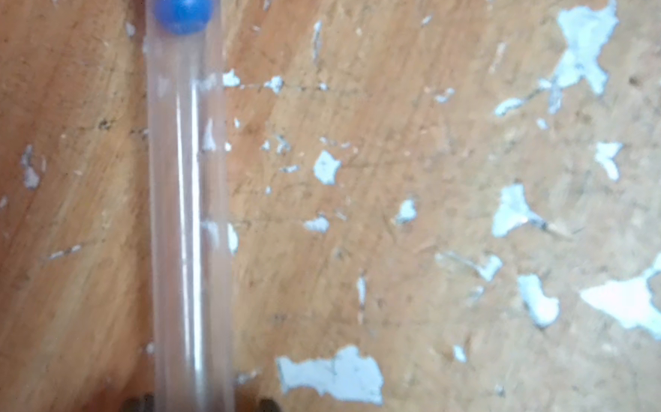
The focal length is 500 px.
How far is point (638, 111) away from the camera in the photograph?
107 mm

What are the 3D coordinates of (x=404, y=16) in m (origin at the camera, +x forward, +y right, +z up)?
(0.104, 0.014, 0.036)

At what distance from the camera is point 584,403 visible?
10.7cm

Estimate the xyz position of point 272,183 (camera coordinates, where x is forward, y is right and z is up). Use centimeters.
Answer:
(10.2, -1.2, 0.5)

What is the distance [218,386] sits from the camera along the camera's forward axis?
9.7 cm

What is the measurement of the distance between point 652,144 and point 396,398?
0.064 m

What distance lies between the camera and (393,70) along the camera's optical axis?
104 mm

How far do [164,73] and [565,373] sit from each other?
90 mm

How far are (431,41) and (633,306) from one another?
5.7 centimetres

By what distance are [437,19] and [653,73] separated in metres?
0.039

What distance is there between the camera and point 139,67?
99mm

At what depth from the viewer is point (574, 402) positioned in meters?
0.107

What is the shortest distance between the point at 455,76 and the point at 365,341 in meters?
0.051

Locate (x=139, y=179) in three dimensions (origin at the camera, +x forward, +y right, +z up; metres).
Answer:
(0.099, -0.040, 0.005)

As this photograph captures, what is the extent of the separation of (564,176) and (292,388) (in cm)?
6.3

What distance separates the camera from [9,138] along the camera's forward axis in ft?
0.318

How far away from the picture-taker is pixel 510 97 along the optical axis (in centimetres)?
10.6

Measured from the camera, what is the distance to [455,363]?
10.5 centimetres
